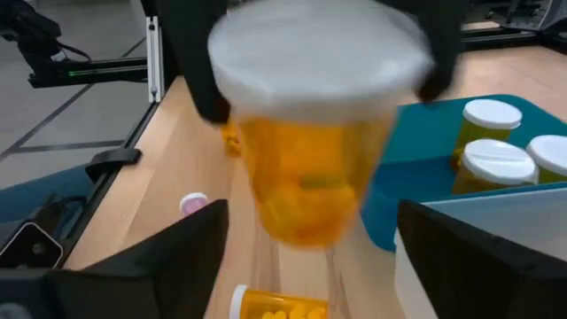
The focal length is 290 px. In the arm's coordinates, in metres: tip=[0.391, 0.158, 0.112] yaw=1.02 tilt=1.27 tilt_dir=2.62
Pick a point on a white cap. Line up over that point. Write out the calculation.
White cap: at (491, 113)
Where the gripper would land: (312, 209)
Gap right in the image ≈ 0.171 m
Gap up in the image ≈ 0.155 m
Image right, in the arm's axes = (cos(yaw), sin(yaw)) = (cos(1.02), sin(1.02)) = (0.523, 0.852)
Image up, in the arm's axes = (-sin(yaw), cos(yaw)) = (-0.852, 0.523)
Move = gap right · image right + gap up · image up = 0.171 · (0.523, 0.852) + 0.155 · (-0.852, 0.523) = (-0.043, 0.227) m
Goal = tip + move = (0.391, 0.158) + (-0.043, 0.227) = (0.348, 0.385) m
Distance to move = √((-0.043)² + 0.227²) = 0.231 m
Lined up to begin with (within 0.02 m)? 0.231 ≥ 0.02, so no
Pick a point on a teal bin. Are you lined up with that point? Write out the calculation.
Teal bin: at (414, 176)
Where the gripper would land: (312, 209)
Gap right in the image ≈ 0.112 m
Gap up in the image ≈ 0.151 m
Image right, in the arm's axes = (cos(yaw), sin(yaw)) = (cos(1.02), sin(1.02)) = (0.523, 0.852)
Image up, in the arm's axes = (-sin(yaw), cos(yaw)) = (-0.852, 0.523)
Move = gap right · image right + gap up · image up = 0.112 · (0.523, 0.852) + 0.151 · (-0.852, 0.523) = (-0.070, 0.174) m
Goal = tip + move = (0.391, 0.158) + (-0.070, 0.174) = (0.321, 0.332) m
Distance to move = √((-0.070)² + 0.174²) = 0.188 m
Lined up (within 0.02 m)? 0.188 ≥ 0.02, so no
